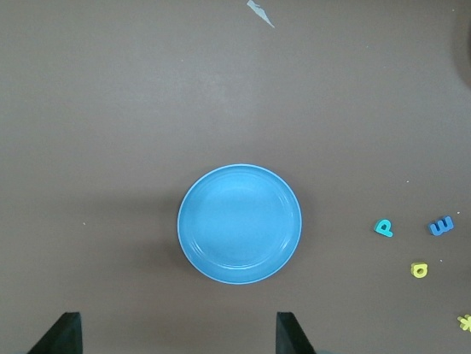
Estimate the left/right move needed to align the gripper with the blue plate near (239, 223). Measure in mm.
Around 73 millimeters to the right.

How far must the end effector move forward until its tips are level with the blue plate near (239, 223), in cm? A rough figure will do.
38 centimeters or so.

